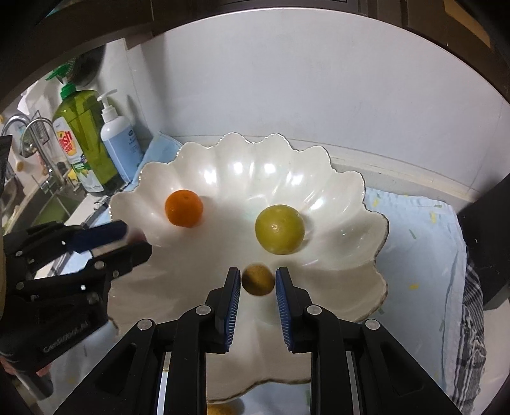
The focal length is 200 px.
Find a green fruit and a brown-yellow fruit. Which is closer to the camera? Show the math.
Green fruit: at (279, 229), depth: about 17.1 cm
Brown-yellow fruit: at (257, 279), depth: about 11.9 cm
Compare the depths: 11.9 < 17.1
Closer to the camera: brown-yellow fruit
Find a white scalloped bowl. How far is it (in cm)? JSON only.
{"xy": [335, 192], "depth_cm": 19.8}
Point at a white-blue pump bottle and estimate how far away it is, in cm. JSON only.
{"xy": [118, 140], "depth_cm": 24.6}
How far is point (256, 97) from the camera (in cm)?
21.8
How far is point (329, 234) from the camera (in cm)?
19.0
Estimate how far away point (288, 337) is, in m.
0.07
